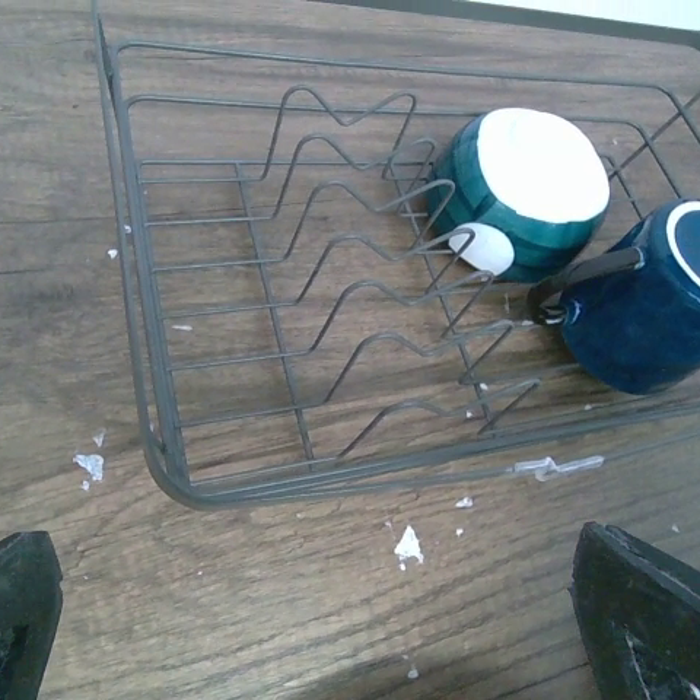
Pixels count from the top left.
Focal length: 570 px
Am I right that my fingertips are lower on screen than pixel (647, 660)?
No.
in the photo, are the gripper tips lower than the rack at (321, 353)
Yes.
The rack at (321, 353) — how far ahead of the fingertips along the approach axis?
22.9cm.
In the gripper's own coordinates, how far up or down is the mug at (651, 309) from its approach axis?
Down 3.4cm.
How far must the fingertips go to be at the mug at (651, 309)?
28.0cm.
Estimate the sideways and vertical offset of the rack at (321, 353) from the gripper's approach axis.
Right 0.5cm, down 6.7cm.
